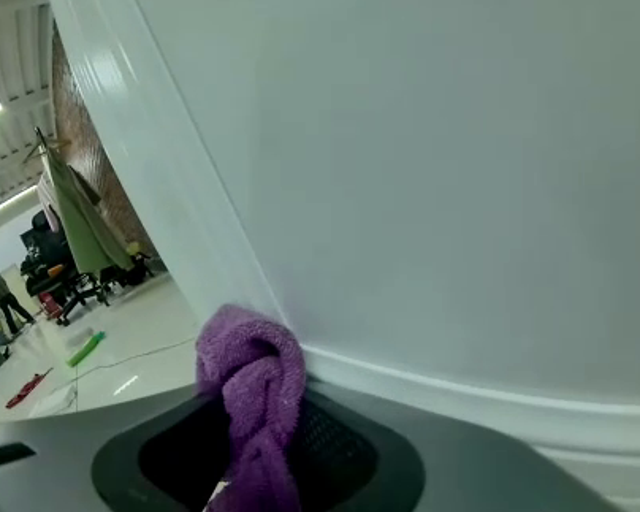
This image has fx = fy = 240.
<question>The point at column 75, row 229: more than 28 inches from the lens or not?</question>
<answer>Yes</answer>
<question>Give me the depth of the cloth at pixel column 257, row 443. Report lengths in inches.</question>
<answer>3.1 inches, roughly.</answer>
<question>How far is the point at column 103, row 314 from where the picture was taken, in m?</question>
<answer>Roughly 1.184 metres from the viewpoint.</answer>
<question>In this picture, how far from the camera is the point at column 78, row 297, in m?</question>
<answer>That's 1.532 metres.</answer>
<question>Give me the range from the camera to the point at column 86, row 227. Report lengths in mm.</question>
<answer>It's roughly 1129 millimetres from the lens.</answer>
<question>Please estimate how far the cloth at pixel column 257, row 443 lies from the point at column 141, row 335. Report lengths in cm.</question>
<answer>The distance is about 99.1 centimetres.</answer>
